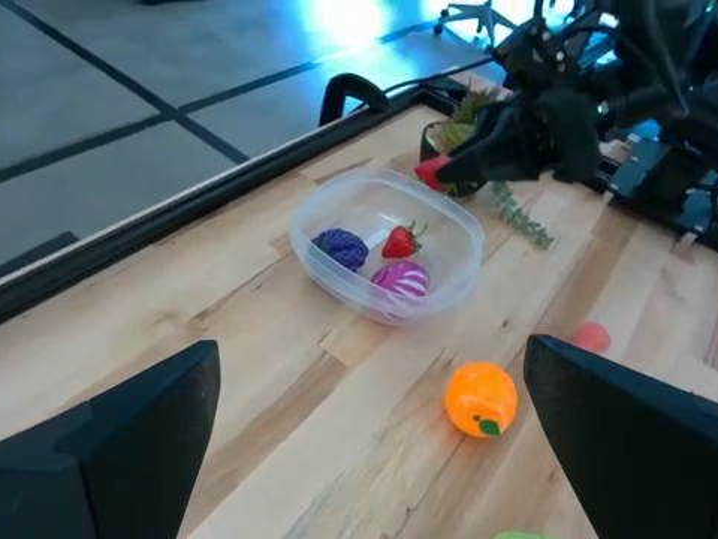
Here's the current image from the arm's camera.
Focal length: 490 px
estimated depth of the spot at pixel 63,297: 1.3 feet
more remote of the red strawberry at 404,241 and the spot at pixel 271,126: the spot at pixel 271,126
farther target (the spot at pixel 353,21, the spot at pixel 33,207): the spot at pixel 353,21
